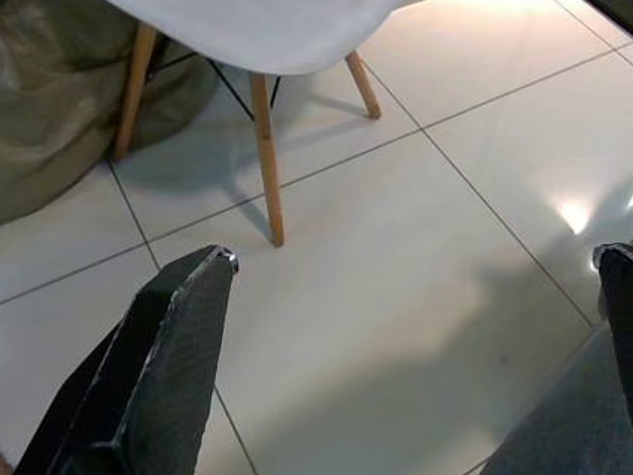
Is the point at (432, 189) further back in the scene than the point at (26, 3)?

Yes

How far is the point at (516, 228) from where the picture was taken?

1064 millimeters

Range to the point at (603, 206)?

1093 millimeters

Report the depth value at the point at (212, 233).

1043 millimeters

